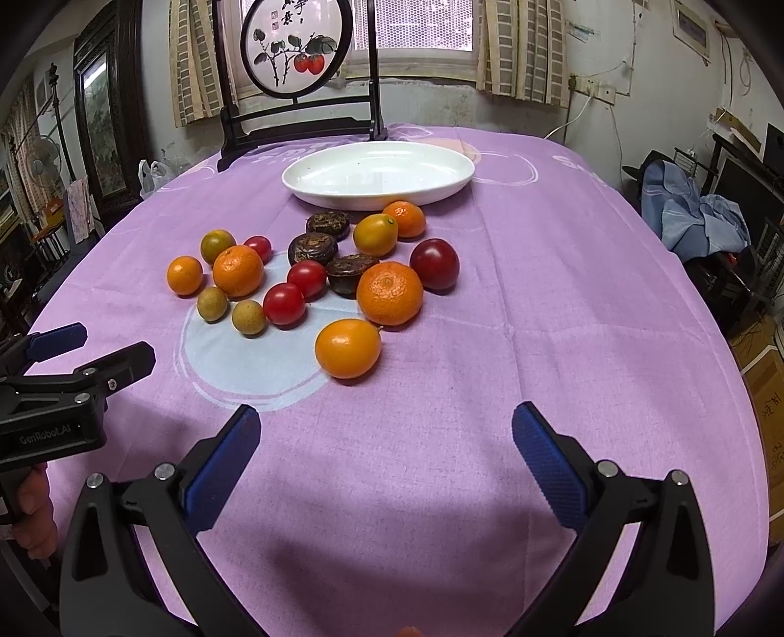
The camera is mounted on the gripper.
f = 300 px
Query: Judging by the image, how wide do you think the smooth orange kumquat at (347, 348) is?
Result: About 39 mm, judging by the image.
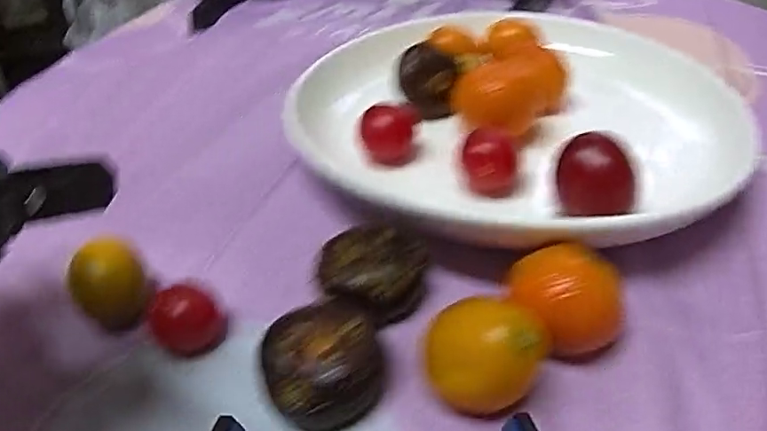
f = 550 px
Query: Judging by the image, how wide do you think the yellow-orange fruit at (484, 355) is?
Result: About 37 mm, judging by the image.
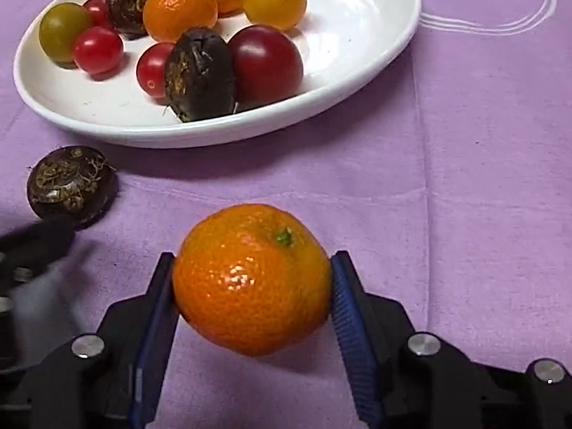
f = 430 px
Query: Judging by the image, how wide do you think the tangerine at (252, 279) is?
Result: About 39 mm, judging by the image.
